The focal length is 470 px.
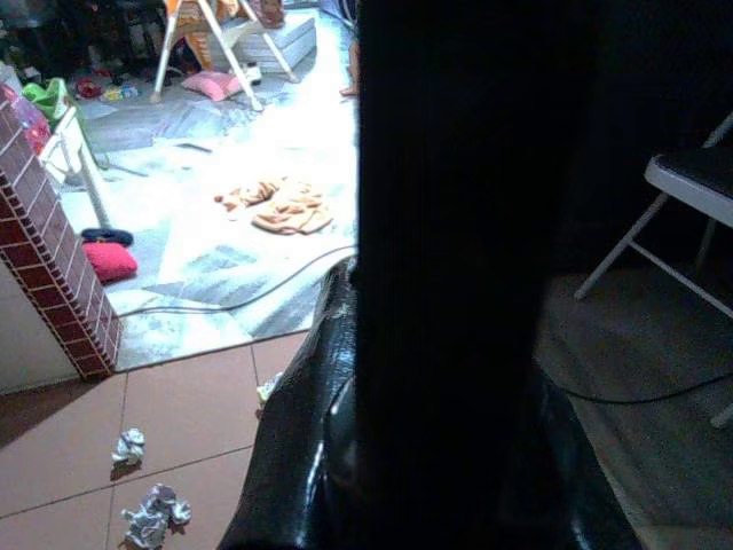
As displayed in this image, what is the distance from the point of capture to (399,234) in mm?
55

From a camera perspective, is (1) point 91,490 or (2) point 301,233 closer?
(1) point 91,490

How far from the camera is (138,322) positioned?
1.182 m

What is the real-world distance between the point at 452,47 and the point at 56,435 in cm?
114.8

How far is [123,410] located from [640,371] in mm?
1116

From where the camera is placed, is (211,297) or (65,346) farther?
(211,297)

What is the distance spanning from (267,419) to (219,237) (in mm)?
1477

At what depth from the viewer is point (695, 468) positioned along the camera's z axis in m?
0.855

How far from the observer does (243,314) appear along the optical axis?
3.940ft

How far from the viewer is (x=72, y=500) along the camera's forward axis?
2.769 ft

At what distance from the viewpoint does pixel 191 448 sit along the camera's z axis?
0.915 metres

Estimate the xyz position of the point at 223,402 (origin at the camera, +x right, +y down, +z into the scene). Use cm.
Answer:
(-30.8, 27.7, 99.4)

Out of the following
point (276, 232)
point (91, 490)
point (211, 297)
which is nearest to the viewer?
point (91, 490)

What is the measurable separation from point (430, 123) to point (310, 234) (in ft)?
4.699

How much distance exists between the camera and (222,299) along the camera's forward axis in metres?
1.244

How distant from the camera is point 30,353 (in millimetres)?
966

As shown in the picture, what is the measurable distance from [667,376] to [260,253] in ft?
3.559

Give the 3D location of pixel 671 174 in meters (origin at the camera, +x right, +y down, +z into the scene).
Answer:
(0.578, -0.187, 0.885)

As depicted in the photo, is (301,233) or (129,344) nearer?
(129,344)

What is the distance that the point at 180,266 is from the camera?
1.357m

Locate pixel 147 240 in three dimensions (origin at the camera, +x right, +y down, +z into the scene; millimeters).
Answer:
(-695, -103, 1465)

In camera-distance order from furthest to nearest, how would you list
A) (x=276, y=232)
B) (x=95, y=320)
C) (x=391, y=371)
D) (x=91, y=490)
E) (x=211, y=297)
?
(x=276, y=232) > (x=211, y=297) > (x=95, y=320) > (x=91, y=490) > (x=391, y=371)

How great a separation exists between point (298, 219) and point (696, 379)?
1138 millimetres
